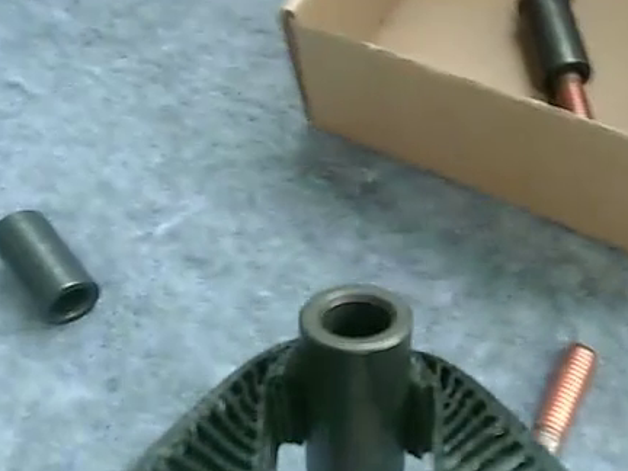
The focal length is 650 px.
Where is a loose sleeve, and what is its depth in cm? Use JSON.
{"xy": [47, 268], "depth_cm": 19.2}
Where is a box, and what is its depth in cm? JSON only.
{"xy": [496, 149], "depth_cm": 19.4}
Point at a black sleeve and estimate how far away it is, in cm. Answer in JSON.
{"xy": [353, 388], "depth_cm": 10.3}
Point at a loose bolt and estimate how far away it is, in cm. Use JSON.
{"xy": [564, 396], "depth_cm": 17.7}
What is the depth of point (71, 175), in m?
0.225
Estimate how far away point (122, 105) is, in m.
0.239
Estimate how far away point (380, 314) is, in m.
0.110
